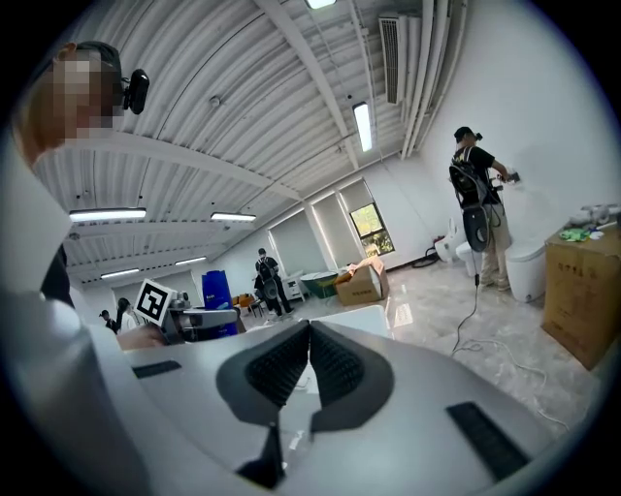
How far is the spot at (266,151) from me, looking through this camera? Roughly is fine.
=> 204 cm.
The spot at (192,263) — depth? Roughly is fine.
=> 420 cm.
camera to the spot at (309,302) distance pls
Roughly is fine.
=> 366 cm.
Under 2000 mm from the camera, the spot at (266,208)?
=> No.
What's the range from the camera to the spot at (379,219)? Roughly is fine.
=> 365 cm.
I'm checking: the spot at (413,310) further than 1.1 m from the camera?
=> Yes.
